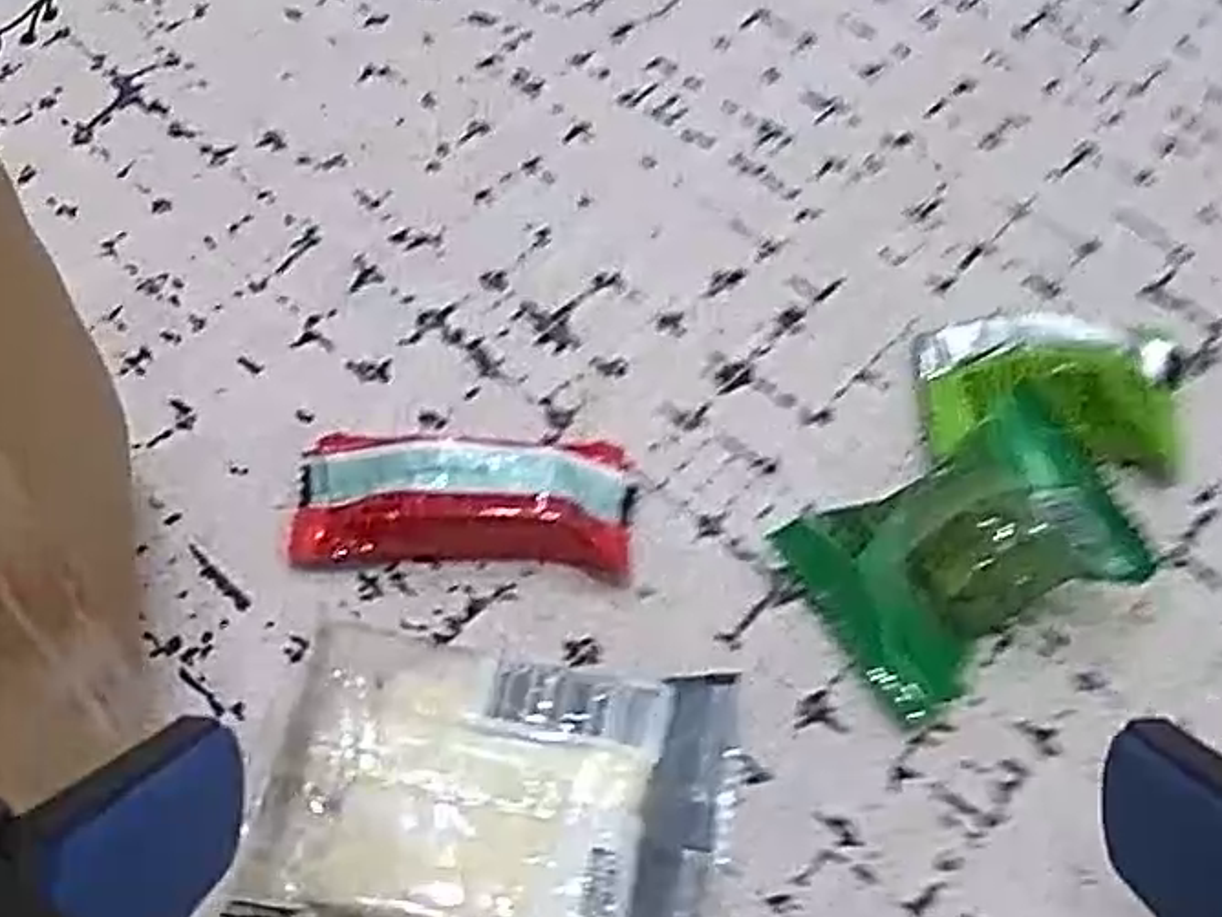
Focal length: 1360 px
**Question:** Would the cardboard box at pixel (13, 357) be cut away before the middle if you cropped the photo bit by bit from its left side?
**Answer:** yes

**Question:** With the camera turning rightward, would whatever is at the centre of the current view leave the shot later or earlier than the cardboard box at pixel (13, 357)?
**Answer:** later

